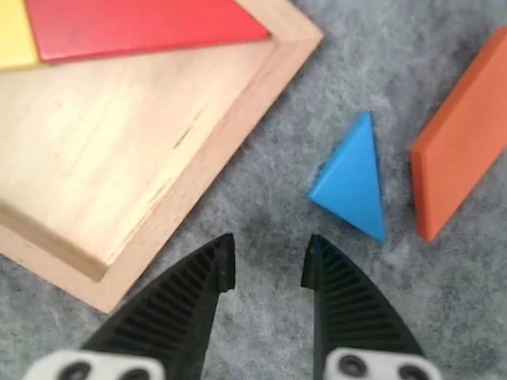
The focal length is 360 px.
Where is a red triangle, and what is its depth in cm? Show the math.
Pixel: (135, 24)
Opposite edges: (33, 31), (268, 31)
Size in the image = 268 - 33 = 235 px
Real size ≈ 6.8 cm
Depth = focal length * real size / size in the image = 360 * 6.8 / 235 = 10.4 cm
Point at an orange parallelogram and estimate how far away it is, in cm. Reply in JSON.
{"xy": [459, 151], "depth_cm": 12.1}
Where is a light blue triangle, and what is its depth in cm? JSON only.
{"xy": [352, 186], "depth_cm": 12.3}
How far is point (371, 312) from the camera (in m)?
0.09
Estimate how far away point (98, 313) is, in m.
0.14
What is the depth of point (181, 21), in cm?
10.6
